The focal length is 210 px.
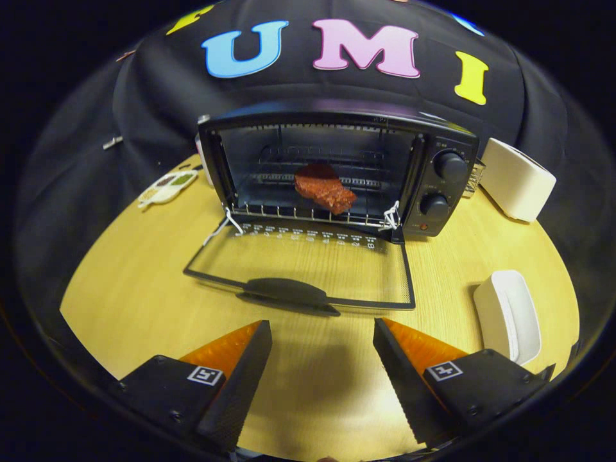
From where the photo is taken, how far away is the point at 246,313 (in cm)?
21.3

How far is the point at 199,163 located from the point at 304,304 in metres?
0.596

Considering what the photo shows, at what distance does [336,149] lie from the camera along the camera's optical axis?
1.289 ft

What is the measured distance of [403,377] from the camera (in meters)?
0.069

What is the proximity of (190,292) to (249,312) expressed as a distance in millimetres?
92

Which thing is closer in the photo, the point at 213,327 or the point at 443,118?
the point at 213,327

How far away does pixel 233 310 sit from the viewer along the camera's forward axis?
21.6 cm

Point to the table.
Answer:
(127, 301)

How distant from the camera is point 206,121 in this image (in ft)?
0.665

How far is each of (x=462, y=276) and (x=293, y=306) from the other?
0.231 metres

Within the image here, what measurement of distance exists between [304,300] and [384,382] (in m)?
0.130

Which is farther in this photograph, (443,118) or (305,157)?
(443,118)

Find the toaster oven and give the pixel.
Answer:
(339,173)

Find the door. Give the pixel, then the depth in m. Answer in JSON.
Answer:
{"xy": [300, 269], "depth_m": 0.255}

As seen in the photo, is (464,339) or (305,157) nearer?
(464,339)

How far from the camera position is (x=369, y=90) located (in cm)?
50.9

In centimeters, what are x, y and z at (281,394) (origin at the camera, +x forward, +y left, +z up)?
(13.9, 2.9, -17.9)

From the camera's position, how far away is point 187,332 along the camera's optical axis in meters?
0.191

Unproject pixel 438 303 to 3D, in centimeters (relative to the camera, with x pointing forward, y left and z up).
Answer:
(20.3, -15.7, -10.0)

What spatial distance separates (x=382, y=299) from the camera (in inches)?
8.50
